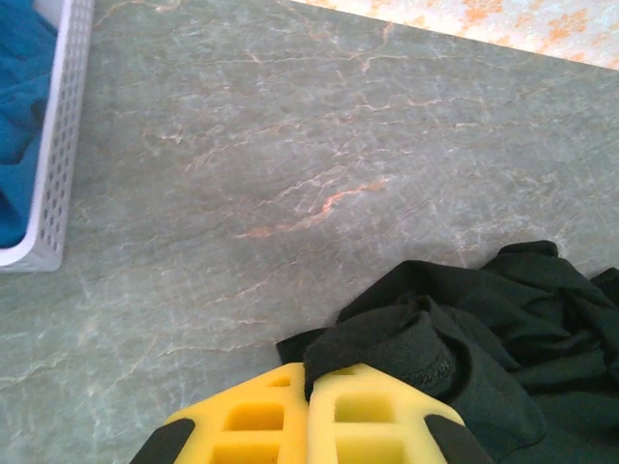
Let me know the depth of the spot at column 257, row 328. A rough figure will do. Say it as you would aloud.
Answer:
Three hundred thirty-five millimetres
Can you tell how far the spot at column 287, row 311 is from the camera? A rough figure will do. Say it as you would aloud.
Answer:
Three hundred forty-seven millimetres
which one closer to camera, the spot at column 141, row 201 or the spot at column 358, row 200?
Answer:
The spot at column 141, row 201
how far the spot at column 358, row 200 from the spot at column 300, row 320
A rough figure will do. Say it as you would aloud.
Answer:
One hundred forty-one millimetres
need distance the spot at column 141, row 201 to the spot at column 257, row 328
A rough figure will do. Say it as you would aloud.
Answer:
One hundred fifty-five millimetres
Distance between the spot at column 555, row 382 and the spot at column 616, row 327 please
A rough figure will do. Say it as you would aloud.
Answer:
Eighty-eight millimetres
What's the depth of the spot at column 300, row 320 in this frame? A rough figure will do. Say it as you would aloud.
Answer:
Three hundred forty-seven millimetres
